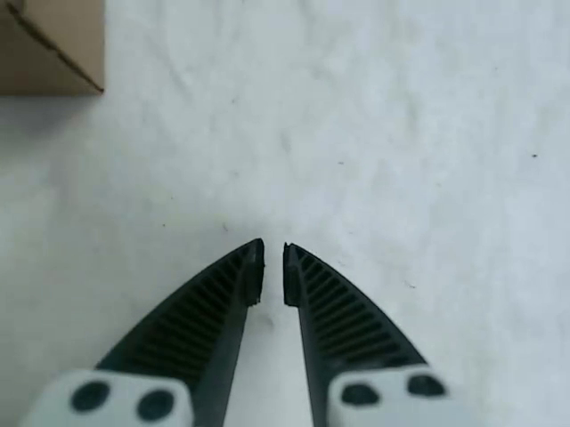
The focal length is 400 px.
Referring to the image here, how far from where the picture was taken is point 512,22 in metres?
0.20

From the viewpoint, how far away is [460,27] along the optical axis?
0.19 m

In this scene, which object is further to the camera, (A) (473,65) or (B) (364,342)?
(A) (473,65)

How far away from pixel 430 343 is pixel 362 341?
0.10 m

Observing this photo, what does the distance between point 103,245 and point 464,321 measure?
16.1 centimetres

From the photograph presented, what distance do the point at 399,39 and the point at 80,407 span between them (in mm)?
188

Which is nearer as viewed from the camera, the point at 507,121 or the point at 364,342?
the point at 364,342

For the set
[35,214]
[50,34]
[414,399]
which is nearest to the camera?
[414,399]

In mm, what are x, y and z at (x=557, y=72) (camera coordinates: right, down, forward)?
(137, -67, 198)

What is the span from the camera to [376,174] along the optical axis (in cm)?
18.3

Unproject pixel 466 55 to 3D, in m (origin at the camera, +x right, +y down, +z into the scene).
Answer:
(0.089, -0.073, 0.193)

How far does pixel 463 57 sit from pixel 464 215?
0.08 metres

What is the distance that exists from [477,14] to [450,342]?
0.15m

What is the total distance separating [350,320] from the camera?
10.2 centimetres

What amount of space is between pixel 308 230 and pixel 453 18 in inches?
4.88

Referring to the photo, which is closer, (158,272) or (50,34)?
(50,34)

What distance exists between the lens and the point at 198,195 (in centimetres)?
17.2

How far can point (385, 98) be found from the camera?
187 millimetres

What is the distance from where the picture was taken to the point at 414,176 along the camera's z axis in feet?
0.61

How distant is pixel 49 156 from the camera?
0.549ft

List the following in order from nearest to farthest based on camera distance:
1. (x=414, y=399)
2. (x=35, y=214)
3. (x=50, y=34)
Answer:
(x=414, y=399) < (x=50, y=34) < (x=35, y=214)

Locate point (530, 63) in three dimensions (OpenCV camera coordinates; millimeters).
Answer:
(122, -71, 197)

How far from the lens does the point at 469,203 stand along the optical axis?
0.19 m
